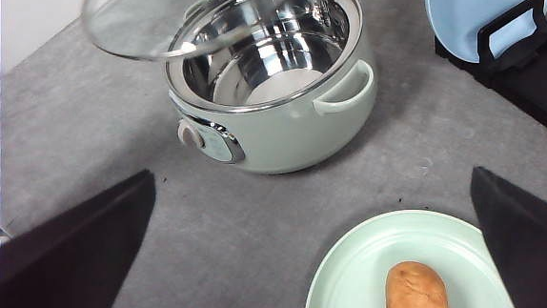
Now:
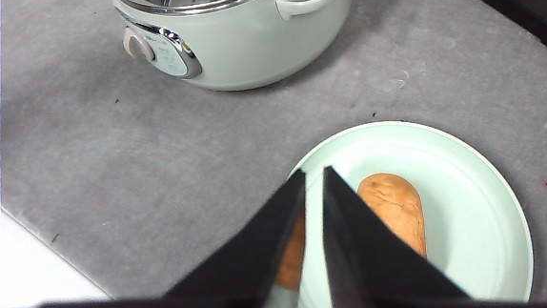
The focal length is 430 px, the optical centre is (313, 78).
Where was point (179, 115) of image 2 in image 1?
[221, 196]
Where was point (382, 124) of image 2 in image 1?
[409, 212]
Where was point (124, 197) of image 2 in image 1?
[171, 275]
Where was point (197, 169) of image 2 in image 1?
[237, 249]
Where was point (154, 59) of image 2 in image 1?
[203, 146]
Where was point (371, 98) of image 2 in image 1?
[397, 184]
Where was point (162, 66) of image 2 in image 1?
[210, 152]
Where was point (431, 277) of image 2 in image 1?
on the gripper
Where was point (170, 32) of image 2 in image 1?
[219, 126]
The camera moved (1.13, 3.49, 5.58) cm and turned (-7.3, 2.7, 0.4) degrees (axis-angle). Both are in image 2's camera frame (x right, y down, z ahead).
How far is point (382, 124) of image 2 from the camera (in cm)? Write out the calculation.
In image 1: (409, 212)
Lens distortion: small
Corrected for the turn = (409, 212) rotated by (7.3, -2.7, -0.4) degrees = (386, 152)
Shift in y = 152 - 124 = 28 px
Pixels from centre = 152 - 78 = 74 px
Depth = (focal length * move down - pixels from centre * move ahead) / shift = (430 * 3.49 - 74 * 5.58) / 28 = (1500.7 - 412.92) / 28 = 1087.78 / 28 = 38.8 cm
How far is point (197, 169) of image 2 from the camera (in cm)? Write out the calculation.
In image 1: (237, 249)
Lens distortion: small
Corrected for the turn = (237, 249) rotated by (7.3, -2.7, -0.4) degrees = (220, 190)
Shift in x = 220 - 197 = 23 px
Pixels from centre = 220 - 313 = -93 px
Depth = (focal length * move right - pixels from centre * move ahead) / shift = (430 * 1.13 - (-93) * 5.58) / 23 = (485.9 - (-518.94)) / 23 = 1004.84 / 23 = 43.7 cm
